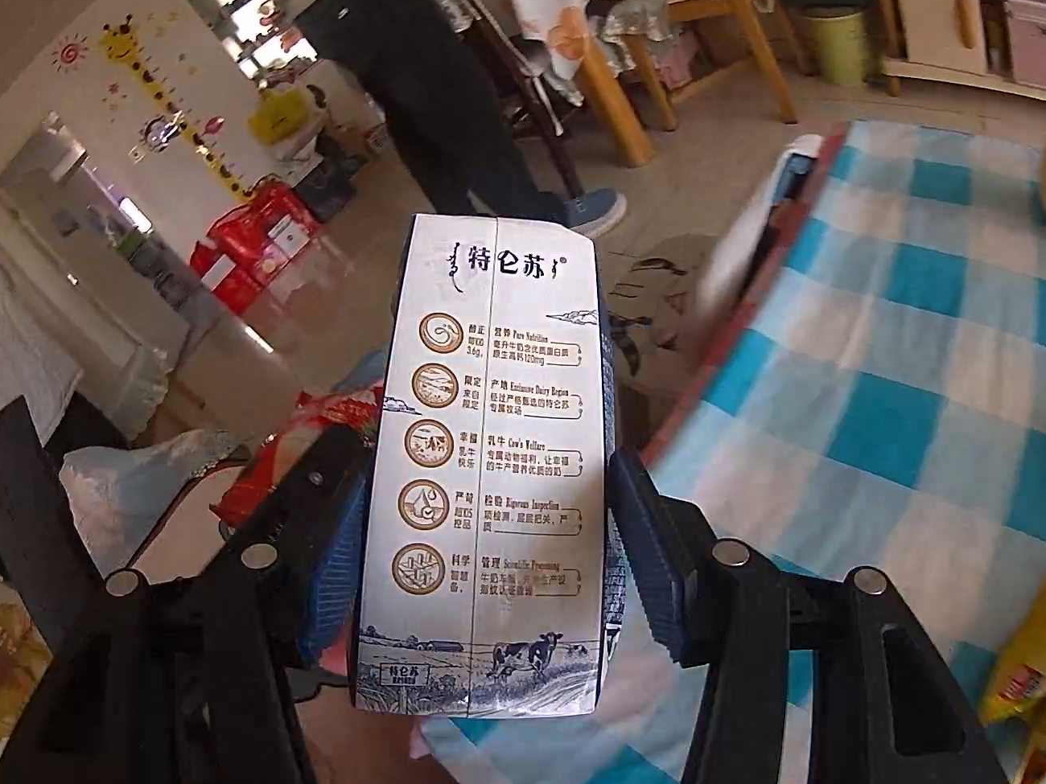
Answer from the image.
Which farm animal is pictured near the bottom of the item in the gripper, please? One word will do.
Cow

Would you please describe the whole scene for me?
A black gripper is holding a white carton with Chinese writing in a lived-in room. A cloth-covered surface is on the right, and a person in dark trousers and blue shoes is standing in the background. There are wooden furniture legs, red packages on the floor and a giraffe decoration on the wall.

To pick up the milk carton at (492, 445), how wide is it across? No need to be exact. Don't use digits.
fifty-two millimetres

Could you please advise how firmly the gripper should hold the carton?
Gently, without squeezing it

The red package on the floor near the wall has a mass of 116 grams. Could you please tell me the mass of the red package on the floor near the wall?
The red package has a mass of 116 grams.

